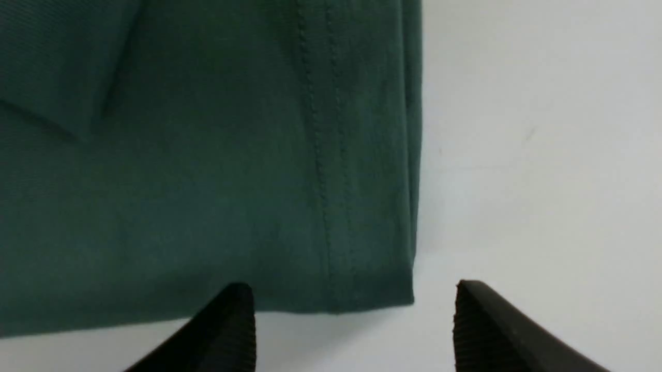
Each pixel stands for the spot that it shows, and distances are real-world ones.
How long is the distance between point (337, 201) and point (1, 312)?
10.6 centimetres

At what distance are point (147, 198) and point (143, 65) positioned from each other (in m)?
0.04

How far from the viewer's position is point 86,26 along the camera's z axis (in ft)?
0.34

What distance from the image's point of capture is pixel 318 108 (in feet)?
0.38

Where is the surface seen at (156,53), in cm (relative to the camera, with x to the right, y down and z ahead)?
(-4.3, -3.3, 11.0)

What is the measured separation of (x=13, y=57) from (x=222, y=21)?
0.154 feet

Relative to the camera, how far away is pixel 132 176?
4.88 inches

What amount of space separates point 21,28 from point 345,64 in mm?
71

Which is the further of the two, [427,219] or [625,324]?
[625,324]

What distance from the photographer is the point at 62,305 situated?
0.14 metres

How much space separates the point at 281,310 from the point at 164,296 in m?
0.04

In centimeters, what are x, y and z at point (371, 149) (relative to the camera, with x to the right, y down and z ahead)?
(0.8, -1.2, 12.3)

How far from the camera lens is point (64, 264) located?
13.4 centimetres

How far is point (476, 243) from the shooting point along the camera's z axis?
0.15m

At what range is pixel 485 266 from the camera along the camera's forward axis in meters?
0.15

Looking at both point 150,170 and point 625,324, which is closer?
point 150,170

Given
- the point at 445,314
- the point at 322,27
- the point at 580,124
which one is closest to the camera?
the point at 322,27

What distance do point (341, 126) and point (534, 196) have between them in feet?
0.22

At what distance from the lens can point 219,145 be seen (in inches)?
4.79

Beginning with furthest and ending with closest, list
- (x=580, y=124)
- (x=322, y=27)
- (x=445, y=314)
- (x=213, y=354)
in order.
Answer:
(x=445, y=314)
(x=580, y=124)
(x=322, y=27)
(x=213, y=354)

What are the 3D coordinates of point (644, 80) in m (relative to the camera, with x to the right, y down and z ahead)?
(0.083, -0.031, 0.128)

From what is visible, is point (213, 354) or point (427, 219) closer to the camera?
point (213, 354)

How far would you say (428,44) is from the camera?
4.61 inches
